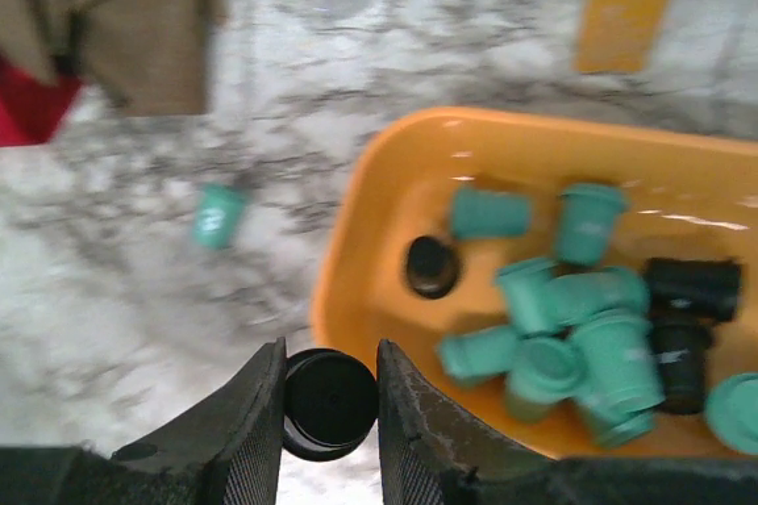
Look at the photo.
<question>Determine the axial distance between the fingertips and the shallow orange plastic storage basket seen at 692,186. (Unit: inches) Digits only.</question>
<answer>5.2</answer>
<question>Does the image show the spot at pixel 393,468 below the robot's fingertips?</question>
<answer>yes</answer>
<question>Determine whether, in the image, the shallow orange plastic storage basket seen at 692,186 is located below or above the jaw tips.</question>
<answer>above</answer>
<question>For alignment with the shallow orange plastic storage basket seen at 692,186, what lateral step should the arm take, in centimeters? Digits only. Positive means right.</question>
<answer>+18.8</answer>
